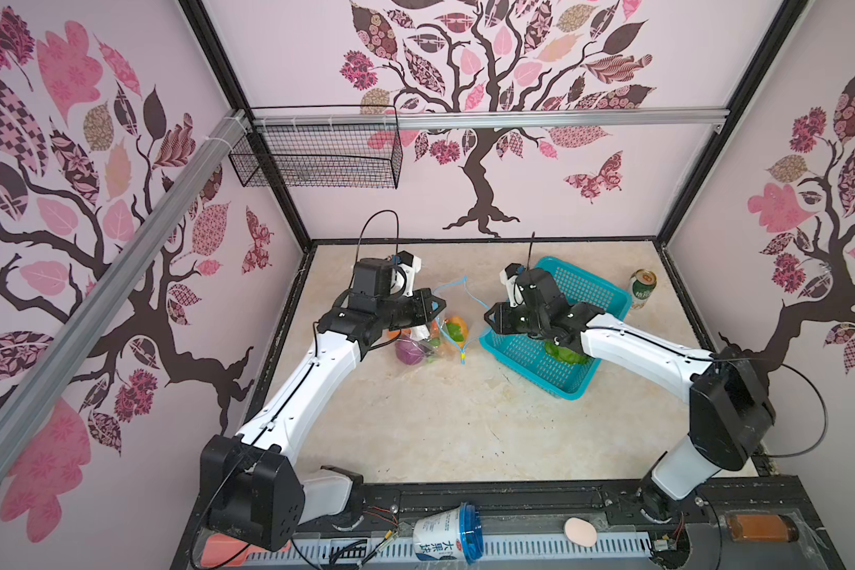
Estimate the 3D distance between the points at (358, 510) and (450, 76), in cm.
93.0
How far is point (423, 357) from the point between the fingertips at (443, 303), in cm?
21.1
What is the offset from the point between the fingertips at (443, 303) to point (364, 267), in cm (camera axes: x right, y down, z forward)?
-11.3, -7.3, -19.4
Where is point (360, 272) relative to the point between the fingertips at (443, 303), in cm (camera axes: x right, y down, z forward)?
-12.1, -6.5, -19.3
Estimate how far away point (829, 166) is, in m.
0.70
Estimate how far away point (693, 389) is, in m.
0.45
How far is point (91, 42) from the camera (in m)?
0.56
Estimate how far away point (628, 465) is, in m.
0.81
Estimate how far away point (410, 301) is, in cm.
70.7
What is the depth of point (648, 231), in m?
1.26
